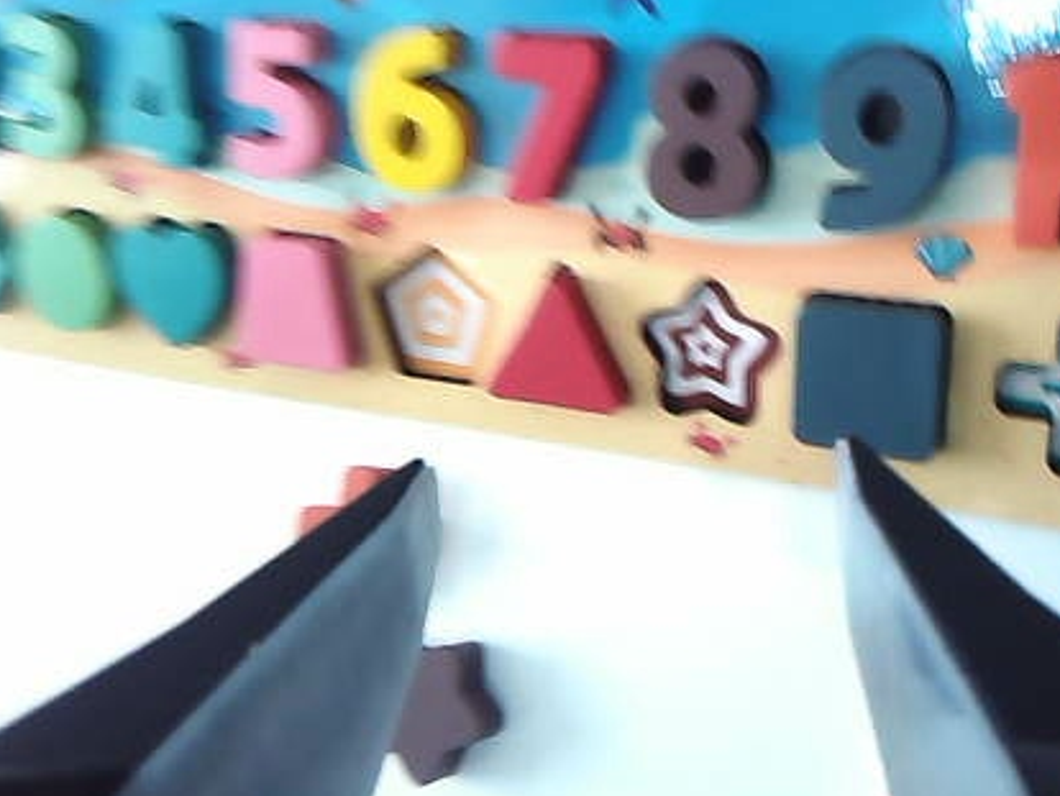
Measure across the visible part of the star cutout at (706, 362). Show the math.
Real size: about 3.0 cm
Opposite edges: (700, 407), (718, 283)
Size in pixels = sqrt((718 - 700)^2 + (407 - 283)^2) = 125 px
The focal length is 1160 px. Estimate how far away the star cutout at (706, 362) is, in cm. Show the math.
Depth = focal length * real size / size in pixels = 1160 * 3.0 / 125 = 27.8 cm
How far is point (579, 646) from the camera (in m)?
0.291
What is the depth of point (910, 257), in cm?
24.9
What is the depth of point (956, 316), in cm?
24.9
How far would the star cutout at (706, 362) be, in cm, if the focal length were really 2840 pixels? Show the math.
Depth = focal length * real size / size in pixels = 2840 * 3.0 / 125 = 68.2 cm
